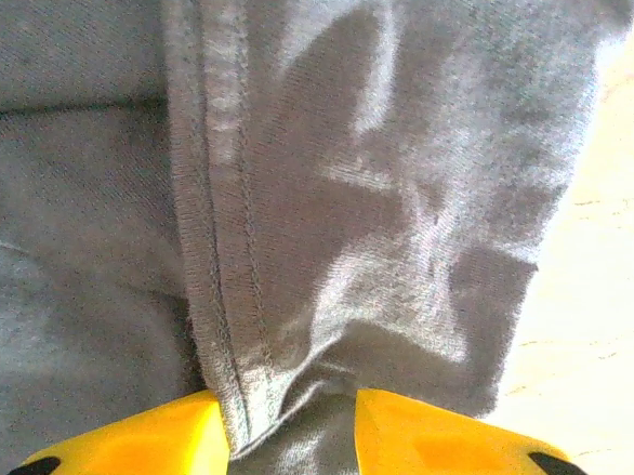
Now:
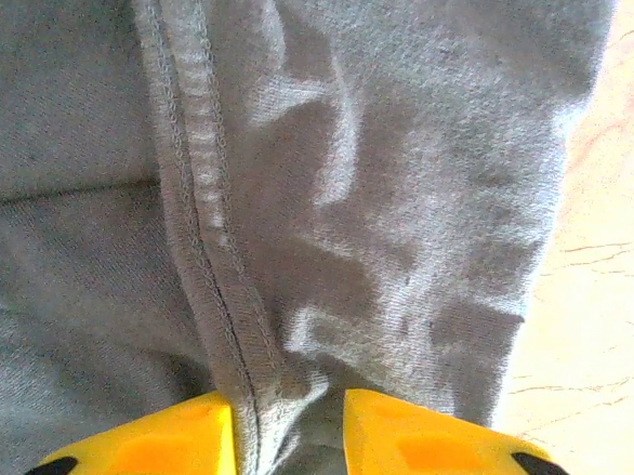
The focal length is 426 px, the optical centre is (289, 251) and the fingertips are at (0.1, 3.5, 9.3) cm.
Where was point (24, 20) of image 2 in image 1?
out of view
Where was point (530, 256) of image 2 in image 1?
[552, 201]
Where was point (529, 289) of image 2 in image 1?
[547, 236]
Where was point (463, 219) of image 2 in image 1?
[491, 159]
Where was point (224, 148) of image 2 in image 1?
[246, 68]
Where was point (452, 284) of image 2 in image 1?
[473, 227]
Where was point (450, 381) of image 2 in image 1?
[465, 326]
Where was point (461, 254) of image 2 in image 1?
[484, 197]
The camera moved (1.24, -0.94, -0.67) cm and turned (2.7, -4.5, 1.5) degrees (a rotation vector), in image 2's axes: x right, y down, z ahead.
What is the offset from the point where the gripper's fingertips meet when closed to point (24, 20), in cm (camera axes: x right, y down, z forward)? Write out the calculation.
Match in image 1: out of view, so can't triangulate
Estimated depth ≈ 8.6 cm
Right of the camera = (x − centre x) × depth ÷ focal length = (24 − 289) × 8.6 ÷ 426 = -5.3 cm
Down from the camera = (y − centre y) × depth ÷ focal length = (20 − 251) × 8.6 ÷ 426 = -4.7 cm
Offset = (right, down, depth) − fingertips = (-5.3, -4.7, 8.6) − (0.1, 3.5, 9.3) = (-5.4, -8.2, -0.7) cm
Is that point where the fingertips would close? no
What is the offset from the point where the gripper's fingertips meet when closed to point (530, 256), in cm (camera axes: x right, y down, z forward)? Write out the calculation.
Match in image 1: (552, 201)
Lens distortion: small
With the camera's turn undone = (552, 201) rotated by (-2.7, 4.5, -1.5) degrees = (598, 211)
Shift in x = 598 − 530 = 68 px
Pixels from centre = 598 − 289 = 309 px
Depth = (focal length × move right − pixels from centre × move ahead) ÷ shift = (426 × 1.24 − 309 × (-0.67)) ÷ 68 = (528.24 − (-207.03)) ÷ 68 = 735.27 ÷ 68 = 10.8 cm
Right of the camera = (x − centre x) × depth ÷ focal length = (530 − 289) × 10.8 ÷ 426 = 6.1 cm
Down from the camera = (y − centre y) × depth ÷ focal length = (256 − 251) × 10.8 ÷ 426 = 0.1 cm
Offset = (right, down, depth) − fingertips = (6.1, 0.1, 10.8) − (0.1, 3.5, 9.3) = (6.0, -3.4, 1.5) cm
Is that point where the fingertips would close? no
